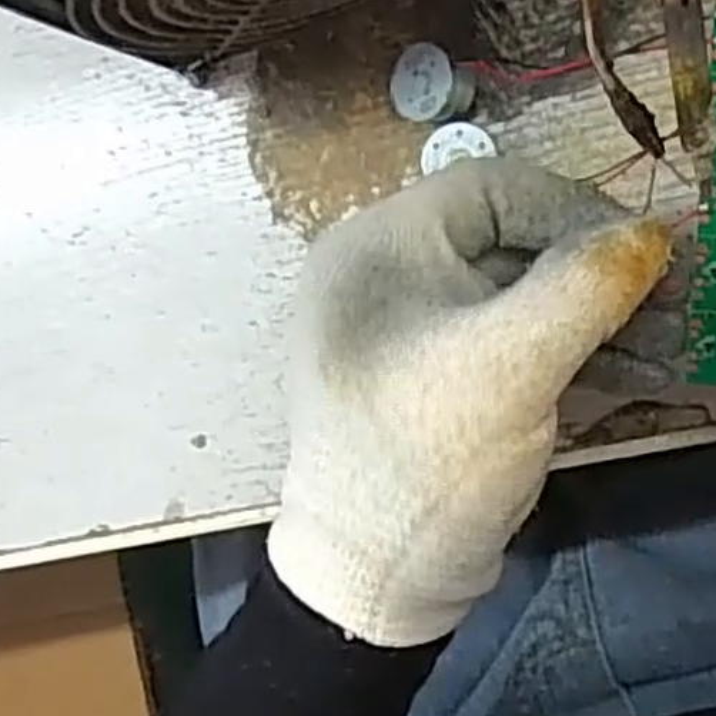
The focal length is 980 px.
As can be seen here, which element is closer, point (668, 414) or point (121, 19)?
point (121, 19)

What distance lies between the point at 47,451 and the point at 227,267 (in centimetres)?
9.0

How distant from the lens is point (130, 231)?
1.109 ft

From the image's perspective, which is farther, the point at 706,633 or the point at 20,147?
the point at 706,633

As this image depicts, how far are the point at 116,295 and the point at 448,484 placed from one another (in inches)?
6.59

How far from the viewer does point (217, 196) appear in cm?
32.8

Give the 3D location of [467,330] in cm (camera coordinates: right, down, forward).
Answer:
(2.5, -0.7, 22.1)

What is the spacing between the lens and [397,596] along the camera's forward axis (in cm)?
23.0

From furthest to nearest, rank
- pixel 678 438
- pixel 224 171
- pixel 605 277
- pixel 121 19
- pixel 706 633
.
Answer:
1. pixel 706 633
2. pixel 224 171
3. pixel 678 438
4. pixel 121 19
5. pixel 605 277

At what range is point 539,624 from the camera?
40.7 centimetres

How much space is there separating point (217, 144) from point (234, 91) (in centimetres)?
1.9

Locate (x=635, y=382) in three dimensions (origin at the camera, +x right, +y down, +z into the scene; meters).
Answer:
(0.074, 0.006, 0.257)

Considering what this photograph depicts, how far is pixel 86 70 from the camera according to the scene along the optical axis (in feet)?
1.097

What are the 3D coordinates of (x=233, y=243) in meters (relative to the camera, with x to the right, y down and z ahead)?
(-0.041, -0.039, 0.328)

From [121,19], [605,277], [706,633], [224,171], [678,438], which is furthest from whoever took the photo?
[706,633]

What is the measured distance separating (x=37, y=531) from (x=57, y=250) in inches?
3.81

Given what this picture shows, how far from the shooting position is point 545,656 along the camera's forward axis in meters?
0.402

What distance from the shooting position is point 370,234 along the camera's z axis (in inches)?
9.38

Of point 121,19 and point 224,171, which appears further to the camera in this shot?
point 224,171

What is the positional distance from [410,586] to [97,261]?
17.4 cm

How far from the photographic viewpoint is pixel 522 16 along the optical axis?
0.975 feet

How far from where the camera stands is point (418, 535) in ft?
0.734
